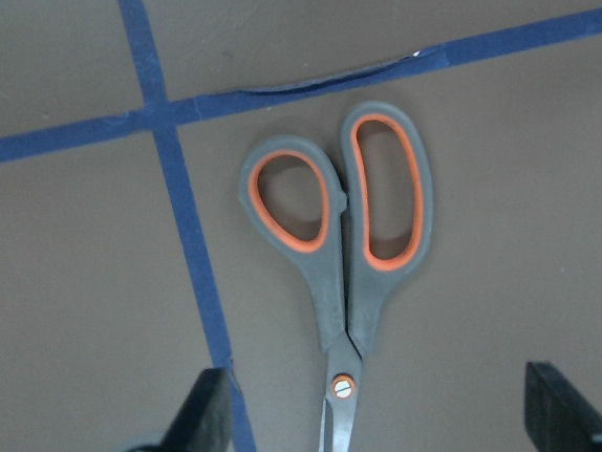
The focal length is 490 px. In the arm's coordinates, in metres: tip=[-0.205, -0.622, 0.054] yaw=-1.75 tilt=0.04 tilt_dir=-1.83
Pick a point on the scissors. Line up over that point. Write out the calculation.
Scissors: at (346, 328)
Where the gripper would land: (361, 325)
Offset right in the image ≈ -0.007 m
Offset up in the image ≈ -0.002 m
Image right, in the arm's axes = (cos(yaw), sin(yaw)) = (cos(-1.75), sin(-1.75)) = (-0.178, -0.984)
Image up, in the arm's axes = (-sin(yaw), cos(yaw)) = (0.984, -0.178)
Move = offset right × image right + offset up × image up = -0.007 × (-0.178, -0.984) + (-0.002) × (0.984, -0.178) = (-0.001, 0.007) m
Target = tip + move = (-0.205, -0.622) + (-0.001, 0.007) = (-0.206, -0.615) m
Distance to move = √((-0.001)² + 0.007²) = 0.007 m
Already lined up (within 0.02 m)? 0.007 < 0.02, so yes
